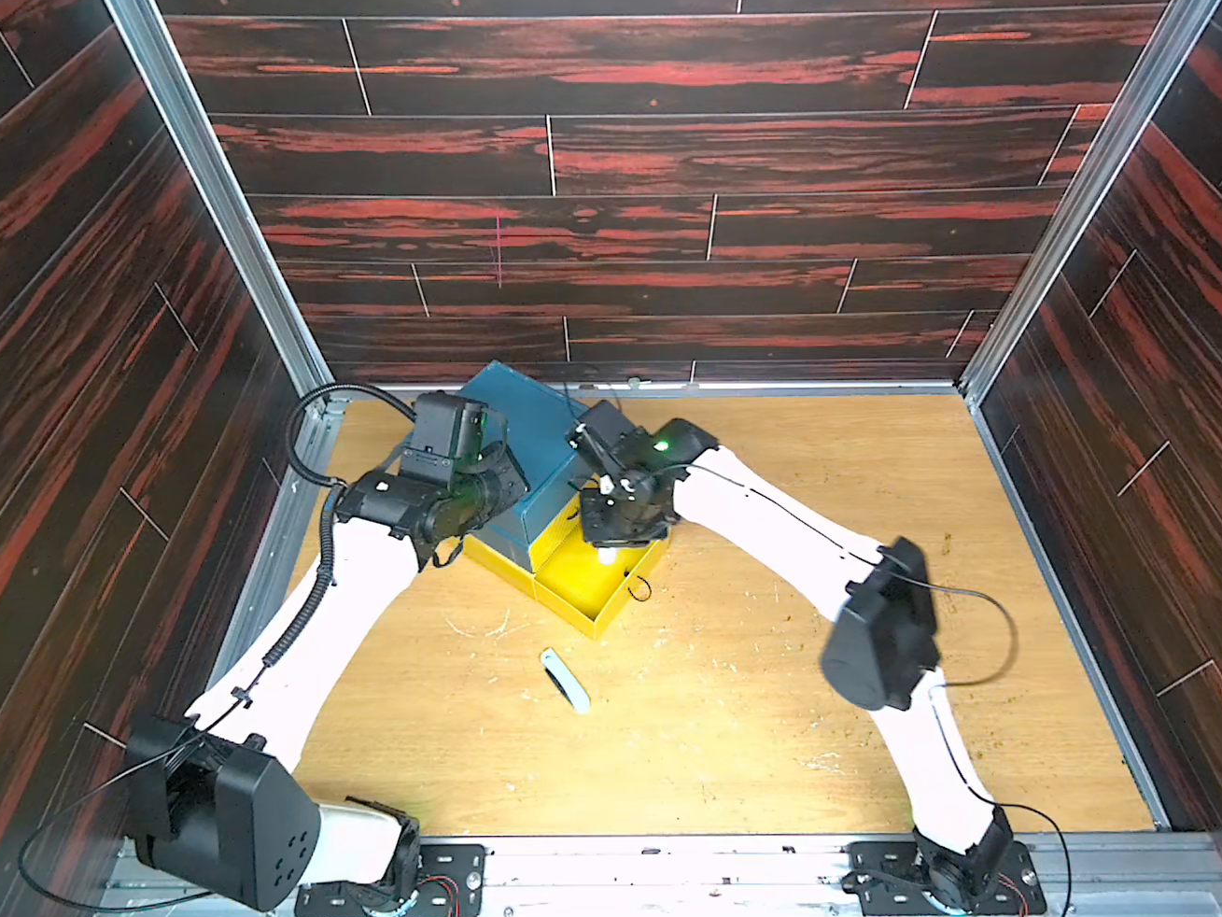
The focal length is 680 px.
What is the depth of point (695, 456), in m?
0.634
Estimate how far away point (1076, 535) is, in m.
0.996
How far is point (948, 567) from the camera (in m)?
1.008
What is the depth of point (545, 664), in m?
0.909
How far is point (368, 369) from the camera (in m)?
1.246
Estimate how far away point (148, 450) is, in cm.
82.4
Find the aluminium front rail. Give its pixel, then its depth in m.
(1175, 893), 0.745 m
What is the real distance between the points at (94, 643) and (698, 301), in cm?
90.7
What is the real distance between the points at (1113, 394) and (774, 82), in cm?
60.3
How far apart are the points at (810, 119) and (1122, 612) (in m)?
0.766
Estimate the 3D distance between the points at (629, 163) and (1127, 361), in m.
0.700
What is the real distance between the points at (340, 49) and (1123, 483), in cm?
111.9
